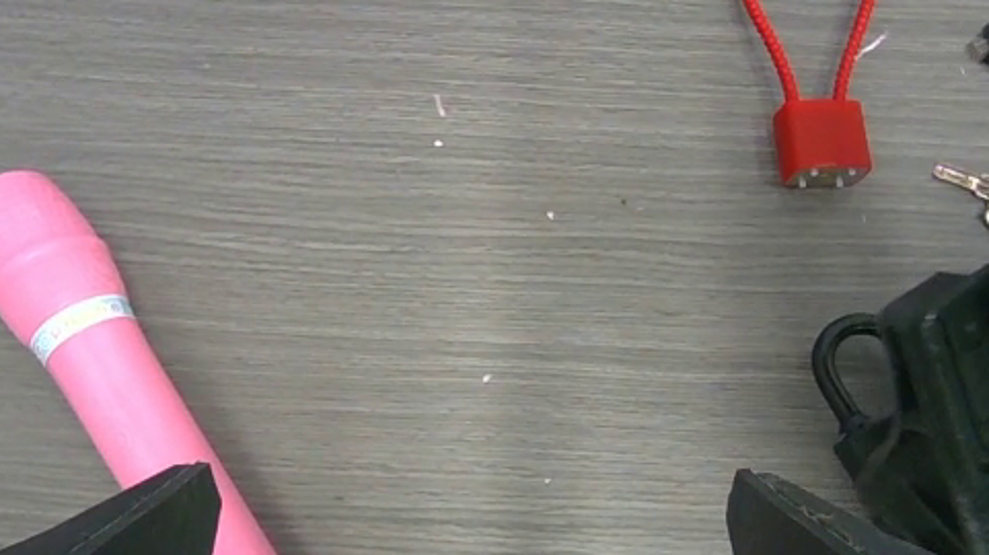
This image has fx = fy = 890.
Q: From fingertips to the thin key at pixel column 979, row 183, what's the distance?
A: Around 12.5 inches
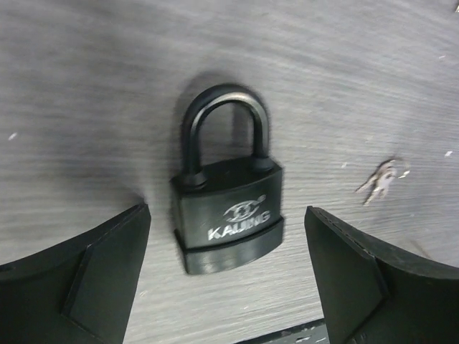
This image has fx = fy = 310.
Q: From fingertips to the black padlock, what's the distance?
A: Around 0.7 inches
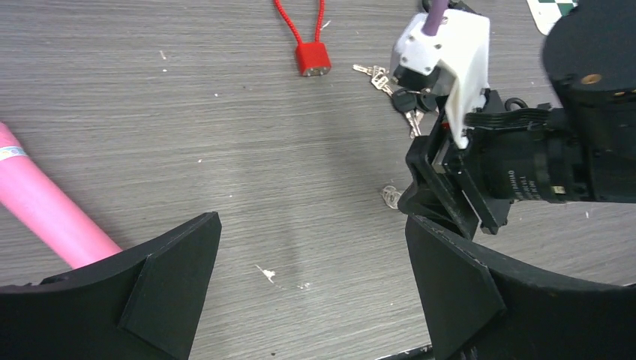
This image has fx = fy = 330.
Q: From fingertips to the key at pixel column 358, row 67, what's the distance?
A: Around 11.3 inches
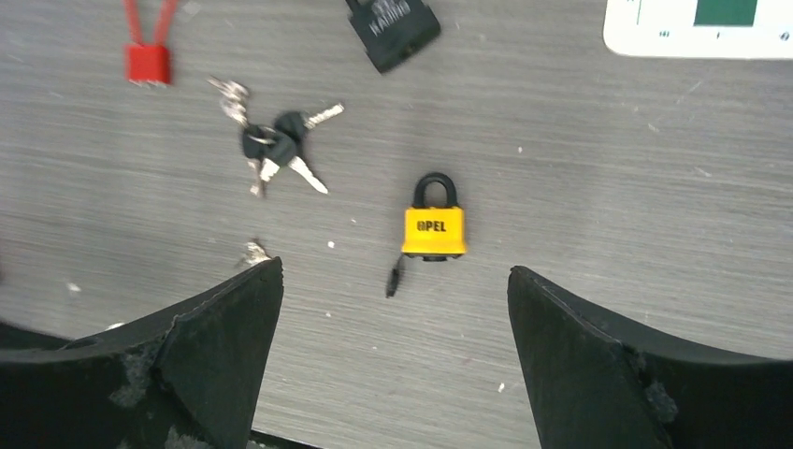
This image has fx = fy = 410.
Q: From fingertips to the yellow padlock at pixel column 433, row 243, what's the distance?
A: Around 6.2 inches
